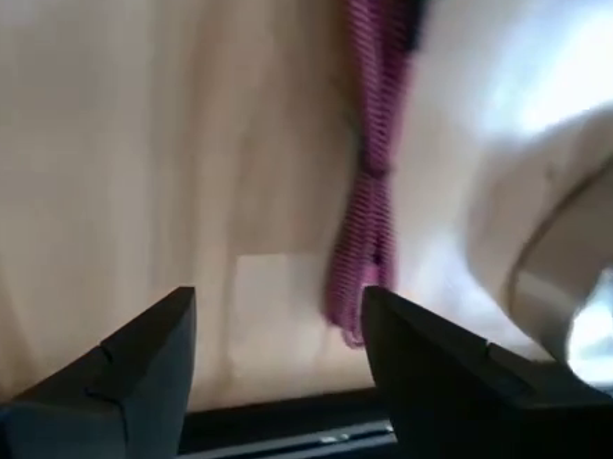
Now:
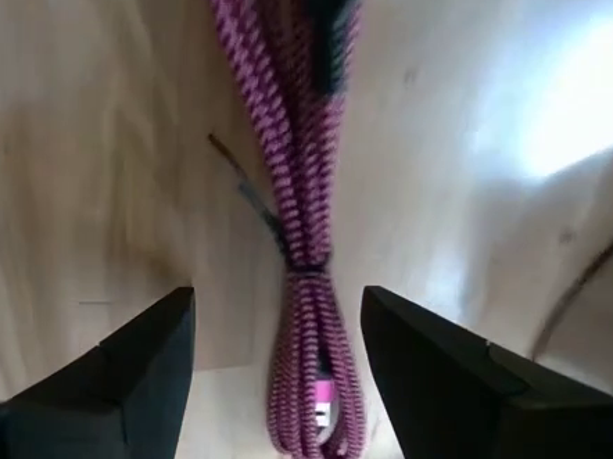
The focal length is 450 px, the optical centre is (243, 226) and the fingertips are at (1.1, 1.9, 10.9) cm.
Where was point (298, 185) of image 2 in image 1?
[383, 114]
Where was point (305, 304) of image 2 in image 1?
[368, 203]
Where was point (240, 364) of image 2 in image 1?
[309, 250]
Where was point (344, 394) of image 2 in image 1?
[384, 276]
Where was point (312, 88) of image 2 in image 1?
[402, 50]
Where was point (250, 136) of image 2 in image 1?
[355, 78]
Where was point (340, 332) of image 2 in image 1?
[391, 229]
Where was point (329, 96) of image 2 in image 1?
[412, 58]
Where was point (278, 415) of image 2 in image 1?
[332, 297]
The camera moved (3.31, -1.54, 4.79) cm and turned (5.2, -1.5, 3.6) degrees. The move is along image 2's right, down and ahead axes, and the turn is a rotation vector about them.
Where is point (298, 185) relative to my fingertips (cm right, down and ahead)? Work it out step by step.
Match in image 1: (383, 114)
Lens distortion: small
Corrected for the turn = (383, 114) rotated by (-5.2, 1.5, -3.6) degrees = (387, 147)
Disparity in x = 387 - 298 = 89 px
Pixels from centre = 387 - 243 = 144 px
Depth = (focal length × move right - pixels from centre × move ahead) / disparity = (450 × 3.31 - 144 × 4.79) / 89 = (1489.5 - 689.76) / 89 = 799.74 / 89 = 9.0 cm
Right of the camera = (x - centre x) × depth / focal length = (298 - 243) × 9.0 / 450 = 1.1 cm
Down from the camera = (y - centre y) × depth / focal length = (185 - 226) × 9.0 / 450 = -0.8 cm
Offset = (right, down, depth) - fingertips = (1.1, -0.8, 9.0) - (1.1, 1.9, 10.9) = (0.0, -2.7, -1.9) cm
Between the fingers? no
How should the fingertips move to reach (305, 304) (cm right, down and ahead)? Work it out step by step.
Match in image 1: (368, 203)
Lens distortion: small
Corrected for the turn = (368, 203) rotated by (-5.2, 1.5, -3.6) degrees = (380, 236)
Disparity in x = 380 - 305 = 75 px
Pixels from centre = 380 - 243 = 137 px
Depth = (focal length × move right - pixels from centre × move ahead) / disparity = (450 × 3.31 - 137 × 4.79) / 75 = (1489.5 - 656.23) / 75 = 833.27 / 75 = 11.1 cm
Right of the camera = (x - centre x) × depth / focal length = (305 - 243) × 11.1 / 450 = 1.5 cm
Down from the camera = (y - centre y) × depth / focal length = (304 - 226) × 11.1 / 450 = 1.9 cm
Offset = (right, down, depth) - fingertips = (1.5, 1.9, 11.1) - (1.1, 1.9, 10.9) = (0.4, 0.0, 0.2) cm
Between the fingers? yes
